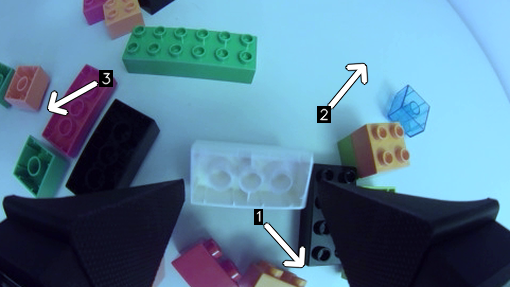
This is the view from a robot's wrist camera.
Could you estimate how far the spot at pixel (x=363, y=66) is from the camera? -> 7.9 inches.
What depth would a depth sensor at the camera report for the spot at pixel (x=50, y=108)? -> I'd estimate 5.4 inches.
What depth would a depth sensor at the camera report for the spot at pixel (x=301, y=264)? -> 5.6 inches from the camera.
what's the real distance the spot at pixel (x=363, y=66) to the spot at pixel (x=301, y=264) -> roughly 6.9 inches
